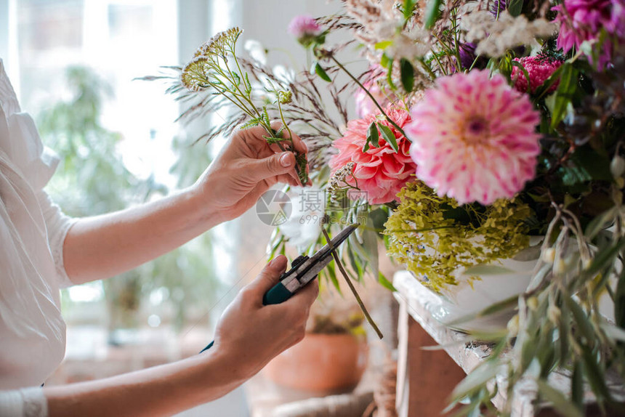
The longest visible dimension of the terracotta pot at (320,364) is 182 mm.
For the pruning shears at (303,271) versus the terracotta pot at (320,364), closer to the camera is the pruning shears.
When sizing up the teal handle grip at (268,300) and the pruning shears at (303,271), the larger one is the pruning shears.
